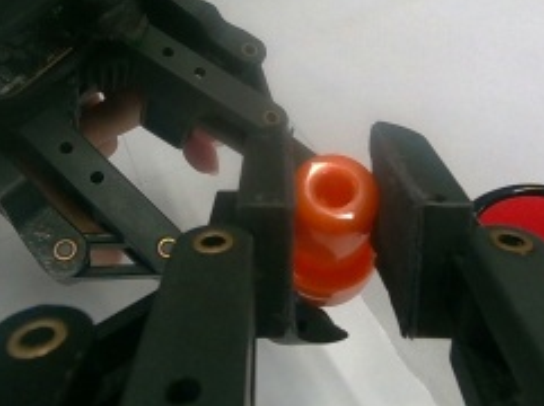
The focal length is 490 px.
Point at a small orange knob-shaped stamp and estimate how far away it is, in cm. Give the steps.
Pixel: (337, 192)
Edge pixels: (334, 304), (338, 157)
Size in pixels = sqrt((338 - 334)^2 + (304 - 157)^2) = 147 px
Actual size: about 3.0 cm
Distance from the camera = focal length * actual size / size in pixels = 490 * 3.0 / 147 = 10.0 cm
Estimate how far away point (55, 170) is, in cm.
11.1
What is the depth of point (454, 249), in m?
0.074
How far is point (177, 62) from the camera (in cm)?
13.3
